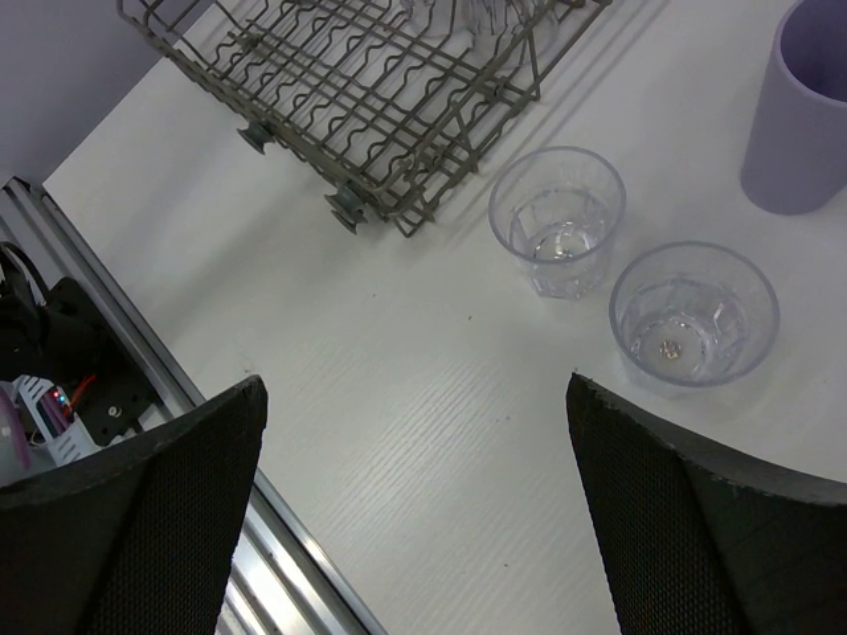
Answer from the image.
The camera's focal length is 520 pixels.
The left-right offset of the rack at column 392, row 109 with respect to the end effector is 2.3 cm to the left.
The horizontal offset in the image from the tool tip to the cup at column 557, row 204 is 10.4 cm to the right.
The gripper's remaining advance to be level with the cup at column 557, row 204 is 23.0 cm.
The forward offset of the rack at column 392, row 109 from the gripper's fingertips along the gripper's axis is 39.4 cm.
